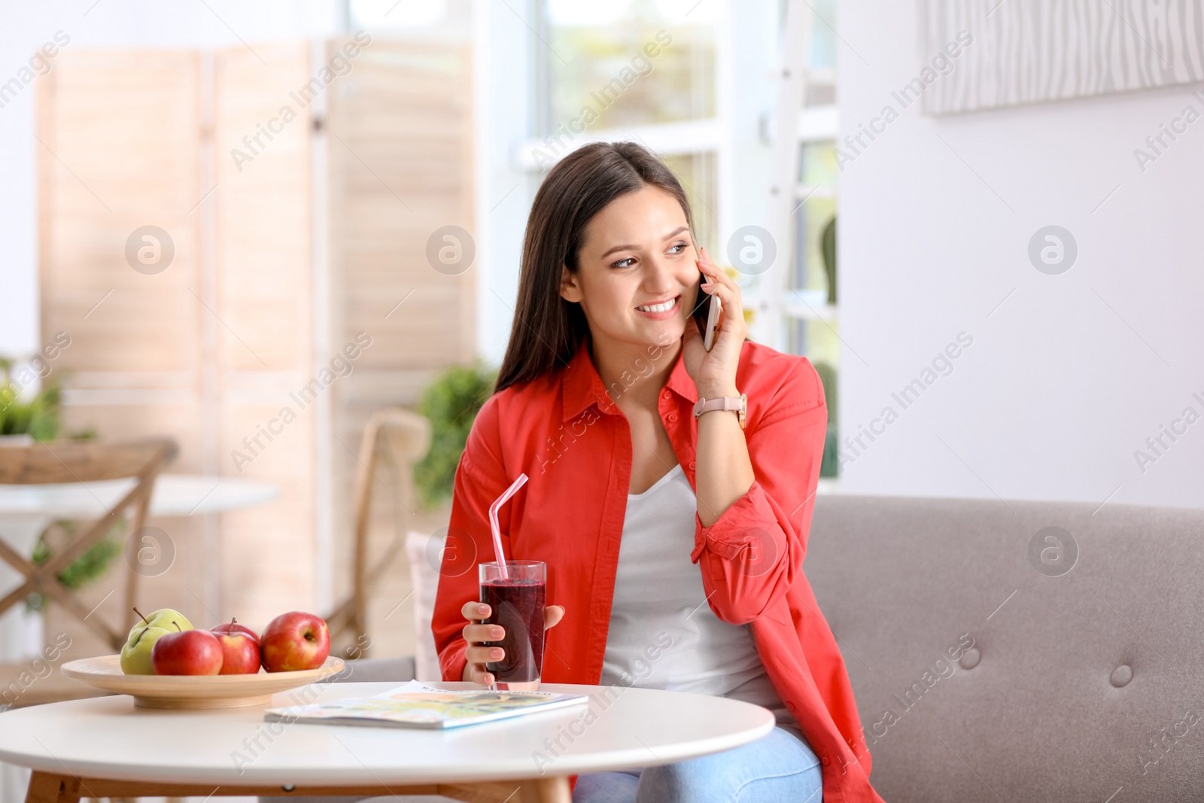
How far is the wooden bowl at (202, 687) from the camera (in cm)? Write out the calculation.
Edges: (60, 669), (340, 671)
True size ≈ 30.1 cm
Size in the image = sqrt((340 - 60)^2 + (671 - 669)^2) = 280 px
Focal length ≈ 3120 px
Depth = focal length * true size / size in the image = 3120 * 30.1 / 280 = 335.4 cm
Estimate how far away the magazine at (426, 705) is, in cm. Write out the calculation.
Edges: (269, 709), (553, 709)
True size ≈ 30.2 cm
Size in the image = 553 - 269 = 284 px
Depth = focal length * true size / size in the image = 3120 * 30.2 / 284 = 331.8 cm
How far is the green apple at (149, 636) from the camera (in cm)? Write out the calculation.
Edges: (177, 611), (124, 673)
True size ≈ 8.9 cm
Size in the image = sqrt((177 - 124)^2 + (673 - 611)^2) = 82 px
Depth = focal length * true size / size in the image = 3120 * 8.9 / 82 = 338.6 cm
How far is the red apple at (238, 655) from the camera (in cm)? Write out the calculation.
Edges: (215, 632), (257, 672)
True size ≈ 6.3 cm
Size in the image = sqrt((257 - 215)^2 + (672 - 632)^2) = 58 px
Depth = focal length * true size / size in the image = 3120 * 6.3 / 58 = 338.9 cm
